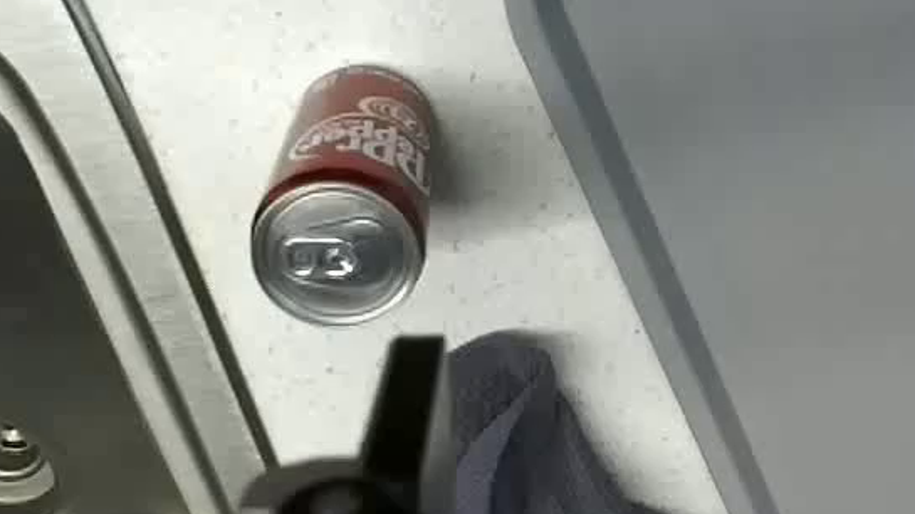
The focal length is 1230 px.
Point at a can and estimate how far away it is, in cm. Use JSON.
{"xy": [339, 217], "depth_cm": 38.5}
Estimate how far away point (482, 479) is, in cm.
49.2
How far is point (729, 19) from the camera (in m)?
0.465
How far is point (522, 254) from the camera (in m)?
0.510
